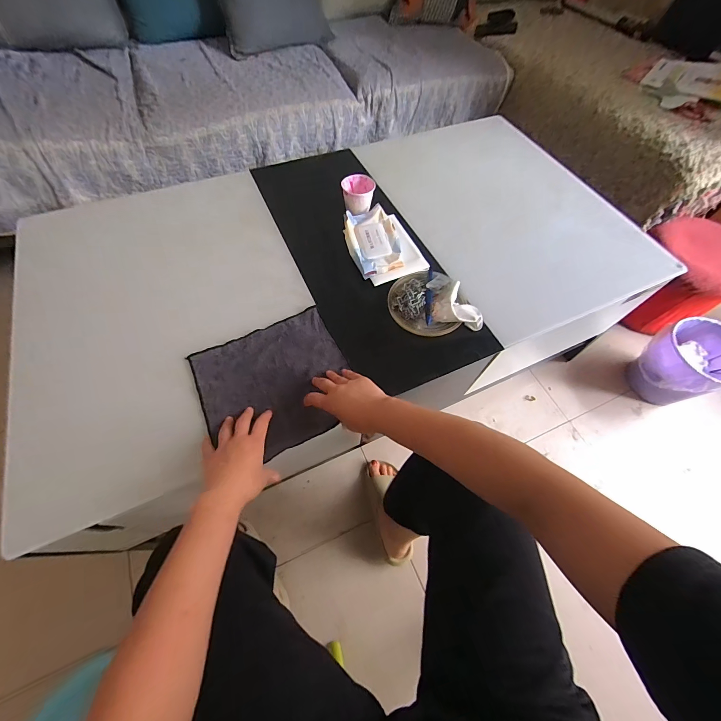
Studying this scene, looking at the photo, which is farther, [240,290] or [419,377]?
[240,290]

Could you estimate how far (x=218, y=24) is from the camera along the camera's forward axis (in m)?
1.19

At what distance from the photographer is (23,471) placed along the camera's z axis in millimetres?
478

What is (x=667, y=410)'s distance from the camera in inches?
35.78

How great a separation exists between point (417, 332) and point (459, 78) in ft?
4.13

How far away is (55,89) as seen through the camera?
1.01m

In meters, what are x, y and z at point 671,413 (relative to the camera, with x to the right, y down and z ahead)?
(0.866, 0.148, 0.908)

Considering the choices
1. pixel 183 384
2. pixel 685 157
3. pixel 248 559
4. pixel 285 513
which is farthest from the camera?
pixel 685 157

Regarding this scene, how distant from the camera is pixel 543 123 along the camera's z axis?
1.33 meters

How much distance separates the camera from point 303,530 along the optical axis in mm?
820

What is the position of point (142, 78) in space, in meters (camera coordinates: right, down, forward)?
(-0.727, -0.943, 1.089)

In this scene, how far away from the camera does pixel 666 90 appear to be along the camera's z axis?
4.318 feet

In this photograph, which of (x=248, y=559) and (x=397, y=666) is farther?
(x=397, y=666)

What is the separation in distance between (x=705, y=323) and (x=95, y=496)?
1397 mm

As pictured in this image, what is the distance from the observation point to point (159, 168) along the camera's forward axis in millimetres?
1018

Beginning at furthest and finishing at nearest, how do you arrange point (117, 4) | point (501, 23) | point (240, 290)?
point (501, 23) > point (117, 4) > point (240, 290)

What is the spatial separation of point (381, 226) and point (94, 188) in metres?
0.94

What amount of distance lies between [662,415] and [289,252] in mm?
1104

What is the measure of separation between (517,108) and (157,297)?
65.68 inches

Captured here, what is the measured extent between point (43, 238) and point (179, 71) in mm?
842

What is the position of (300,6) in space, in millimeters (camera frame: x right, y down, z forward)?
(-234, -1380, 1272)

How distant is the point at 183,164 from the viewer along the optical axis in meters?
1.02
